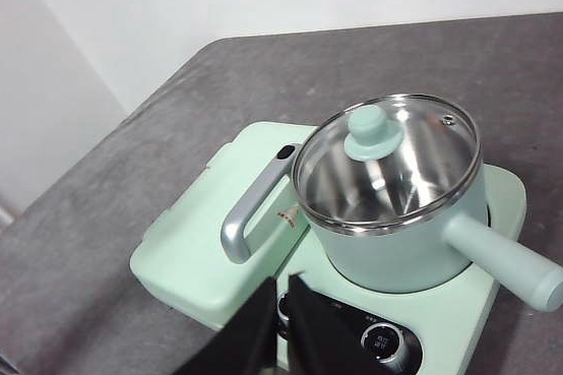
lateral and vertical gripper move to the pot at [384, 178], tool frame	8.3 cm to the right, then 5.9 cm down
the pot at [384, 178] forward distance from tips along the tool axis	24.0 cm
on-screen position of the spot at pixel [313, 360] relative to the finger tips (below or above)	below
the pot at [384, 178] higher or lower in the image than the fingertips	higher
